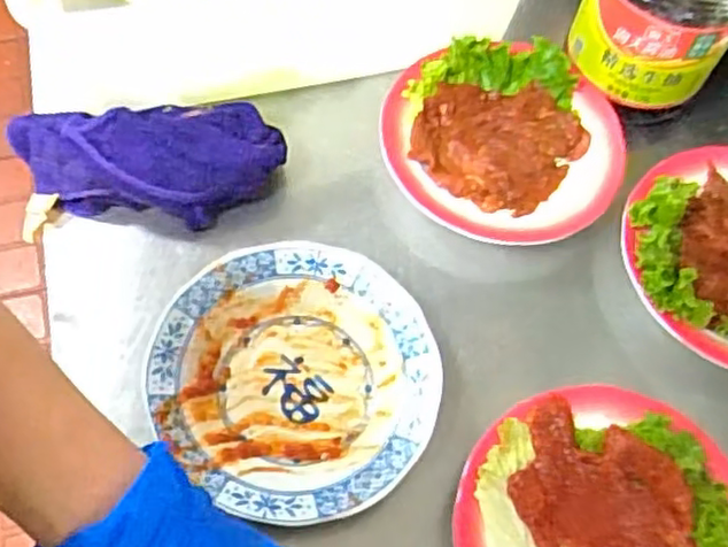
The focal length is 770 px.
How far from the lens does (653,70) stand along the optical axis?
528 mm

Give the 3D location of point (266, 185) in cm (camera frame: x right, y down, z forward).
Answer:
(-6.7, -6.1, 53.3)

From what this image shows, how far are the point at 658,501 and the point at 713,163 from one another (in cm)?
24.1

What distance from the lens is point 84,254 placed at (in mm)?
503

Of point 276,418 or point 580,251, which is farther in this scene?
point 580,251

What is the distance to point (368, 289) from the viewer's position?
1.592ft

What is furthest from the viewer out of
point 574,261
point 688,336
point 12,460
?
point 574,261

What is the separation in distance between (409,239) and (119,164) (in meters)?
0.197

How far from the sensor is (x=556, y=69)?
55.2cm

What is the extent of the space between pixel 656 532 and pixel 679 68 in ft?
0.989

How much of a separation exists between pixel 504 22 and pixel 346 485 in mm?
357

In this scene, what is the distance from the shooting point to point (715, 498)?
0.428 meters

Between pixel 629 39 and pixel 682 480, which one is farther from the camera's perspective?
pixel 629 39

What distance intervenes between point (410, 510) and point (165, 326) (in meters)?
0.180

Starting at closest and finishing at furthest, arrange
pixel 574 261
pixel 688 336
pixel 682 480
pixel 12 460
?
pixel 12 460 < pixel 682 480 < pixel 688 336 < pixel 574 261

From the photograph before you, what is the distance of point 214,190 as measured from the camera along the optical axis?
1.643 ft

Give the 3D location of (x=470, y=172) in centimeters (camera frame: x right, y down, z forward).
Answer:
(7.3, -6.9, 53.4)

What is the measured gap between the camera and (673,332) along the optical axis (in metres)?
0.482

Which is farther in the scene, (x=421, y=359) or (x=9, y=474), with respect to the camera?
(x=421, y=359)

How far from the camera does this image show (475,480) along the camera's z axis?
0.429m

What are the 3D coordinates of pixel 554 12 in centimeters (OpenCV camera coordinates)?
(18.9, -25.9, 76.8)

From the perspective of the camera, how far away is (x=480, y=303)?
529 mm

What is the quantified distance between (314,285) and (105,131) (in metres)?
0.168
